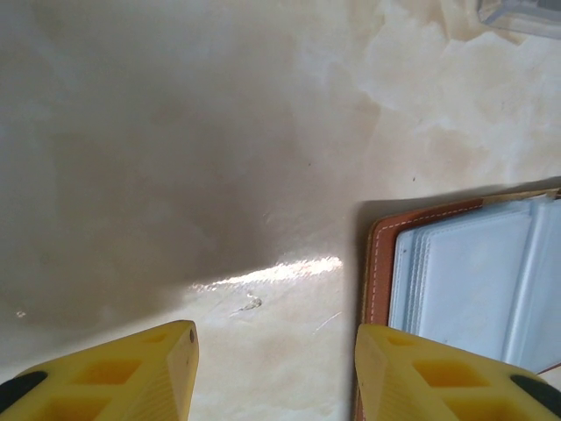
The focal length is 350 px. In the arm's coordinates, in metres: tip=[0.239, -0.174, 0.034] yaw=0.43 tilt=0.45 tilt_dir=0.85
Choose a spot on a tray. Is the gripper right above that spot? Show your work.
Tray: at (526, 14)
Spot straight below the gripper: (249, 299)
Gap right in the picture: about 0.105 m
Gap up in the picture: about 0.094 m
Picture right, in the arm's axes = (cos(yaw), sin(yaw)) = (cos(0.43), sin(0.43)) = (0.909, 0.417)
Picture up, in the arm's axes = (-sin(yaw), cos(yaw)) = (-0.417, 0.909)
Move = gap right * picture right + gap up * picture up = 0.105 * (0.909, 0.417) + 0.094 * (-0.417, 0.909) = (0.056, 0.129) m
New position = tip + move = (0.239, -0.174) + (0.056, 0.129) = (0.295, -0.045) m
Length of the move = sqrt(0.056^2 + 0.129^2) = 0.141 m
Lined up (within 0.02 m)? 0.141 >= 0.02, so no
